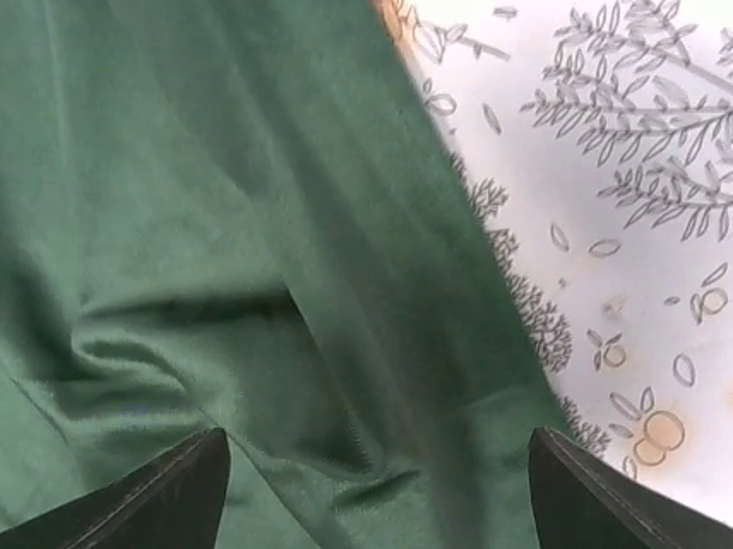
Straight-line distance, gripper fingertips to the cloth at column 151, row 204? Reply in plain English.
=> Distance from the claw tips to the cloth at column 151, row 204 is estimated at 13.7 centimetres.
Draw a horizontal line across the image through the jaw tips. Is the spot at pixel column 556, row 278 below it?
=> No.
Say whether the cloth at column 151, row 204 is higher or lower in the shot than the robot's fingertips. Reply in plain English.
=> The cloth at column 151, row 204 is higher in the shot.
